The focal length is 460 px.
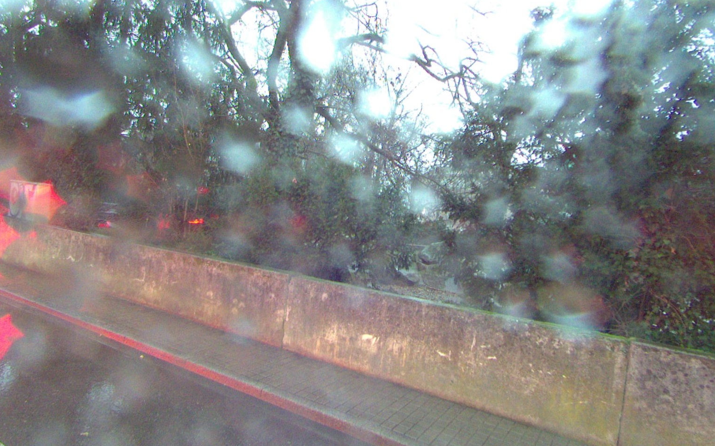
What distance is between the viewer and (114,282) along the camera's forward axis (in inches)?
268

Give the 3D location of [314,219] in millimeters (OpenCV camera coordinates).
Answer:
(-555, -47, 6066)

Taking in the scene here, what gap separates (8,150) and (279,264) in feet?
35.0

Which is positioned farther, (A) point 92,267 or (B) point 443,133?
(A) point 92,267

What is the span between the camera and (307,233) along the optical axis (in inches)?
242

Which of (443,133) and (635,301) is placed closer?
(635,301)

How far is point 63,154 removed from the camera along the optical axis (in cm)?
969

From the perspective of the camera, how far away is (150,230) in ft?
28.9

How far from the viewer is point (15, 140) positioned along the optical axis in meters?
13.1

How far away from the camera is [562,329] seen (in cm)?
537

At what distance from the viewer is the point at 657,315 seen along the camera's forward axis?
4.98m

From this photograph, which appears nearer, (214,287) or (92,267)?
(214,287)

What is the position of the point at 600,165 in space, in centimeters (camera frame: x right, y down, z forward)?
(304, -68, 578)

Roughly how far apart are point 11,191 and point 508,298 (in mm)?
11412

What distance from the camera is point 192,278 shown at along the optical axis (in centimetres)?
591

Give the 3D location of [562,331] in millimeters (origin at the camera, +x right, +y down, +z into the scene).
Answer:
(2406, 1228, 5380)

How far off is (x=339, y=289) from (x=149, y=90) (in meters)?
5.34

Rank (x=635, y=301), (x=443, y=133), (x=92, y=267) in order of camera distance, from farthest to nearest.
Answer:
(x=92, y=267)
(x=443, y=133)
(x=635, y=301)

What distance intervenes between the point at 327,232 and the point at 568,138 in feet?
10.2

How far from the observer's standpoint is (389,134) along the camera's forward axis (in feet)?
36.3

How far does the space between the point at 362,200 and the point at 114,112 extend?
197 inches

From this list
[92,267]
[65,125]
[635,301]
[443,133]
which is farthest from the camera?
[65,125]

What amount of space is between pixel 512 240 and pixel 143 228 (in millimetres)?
6788
